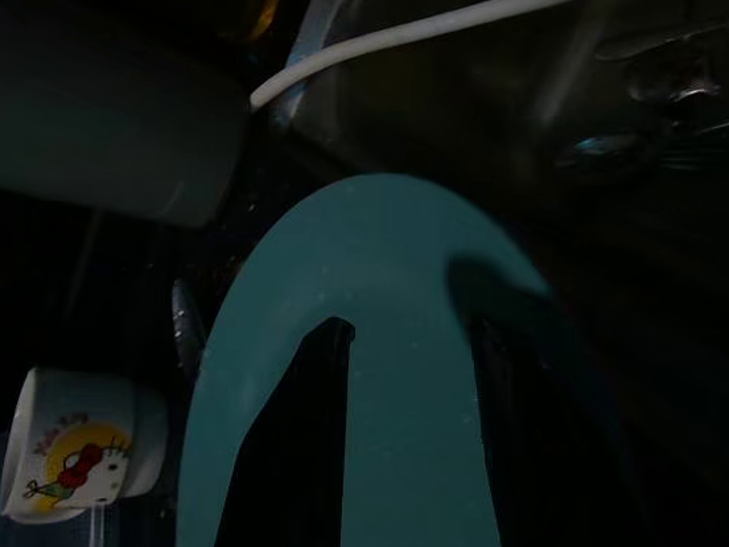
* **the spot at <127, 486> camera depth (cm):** 34
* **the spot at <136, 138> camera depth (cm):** 31
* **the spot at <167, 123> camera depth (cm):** 32
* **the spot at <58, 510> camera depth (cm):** 33
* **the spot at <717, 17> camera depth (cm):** 34
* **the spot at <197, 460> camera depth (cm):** 26
